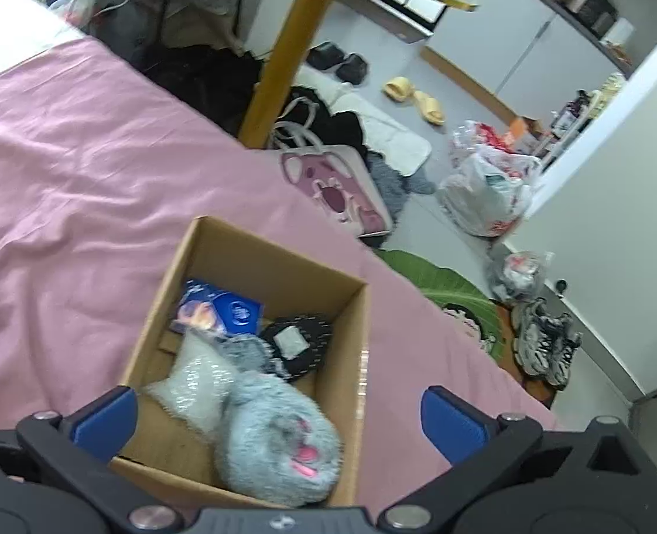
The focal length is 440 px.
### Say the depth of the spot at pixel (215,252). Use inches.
It's about 12.9 in away.

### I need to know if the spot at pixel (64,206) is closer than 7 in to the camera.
No.

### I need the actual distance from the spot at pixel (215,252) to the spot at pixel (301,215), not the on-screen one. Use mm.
Roughly 143 mm in a straight line.

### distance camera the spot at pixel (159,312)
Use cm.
About 25.9 cm.

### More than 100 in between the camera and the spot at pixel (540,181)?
No.

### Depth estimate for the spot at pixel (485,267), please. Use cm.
The camera is 128.9 cm from the spot at pixel (485,267).

